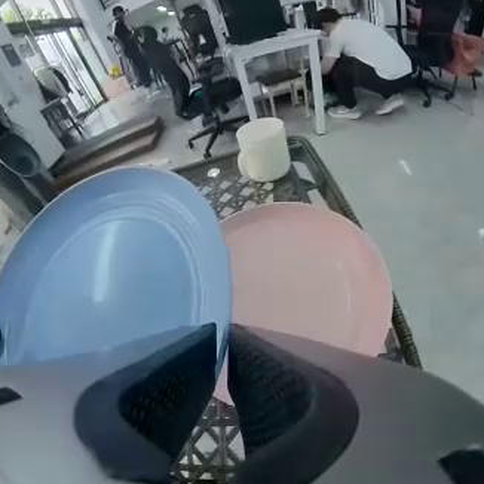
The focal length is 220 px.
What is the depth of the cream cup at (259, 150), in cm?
37.1
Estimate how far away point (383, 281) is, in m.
0.19
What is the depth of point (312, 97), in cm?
180.2
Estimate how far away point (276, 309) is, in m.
0.25
